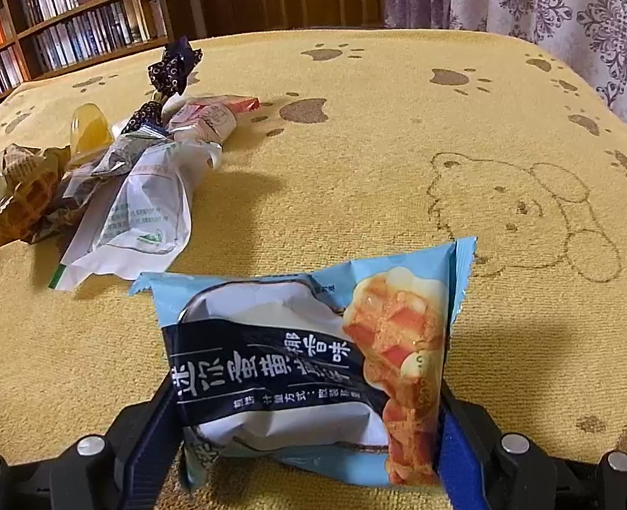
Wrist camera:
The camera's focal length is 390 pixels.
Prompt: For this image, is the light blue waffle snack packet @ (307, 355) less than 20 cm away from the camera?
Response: yes

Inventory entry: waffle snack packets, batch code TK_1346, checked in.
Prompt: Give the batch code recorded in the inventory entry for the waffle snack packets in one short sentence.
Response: The batch code is TK_1346.

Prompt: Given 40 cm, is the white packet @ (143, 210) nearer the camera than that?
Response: yes

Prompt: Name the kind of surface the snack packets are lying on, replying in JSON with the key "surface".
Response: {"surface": "fabric cover with paw prints and a bear outline"}

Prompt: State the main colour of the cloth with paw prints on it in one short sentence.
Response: The cloth is mainly yellow.

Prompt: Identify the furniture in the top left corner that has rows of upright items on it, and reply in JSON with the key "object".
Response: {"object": "bookshelf"}

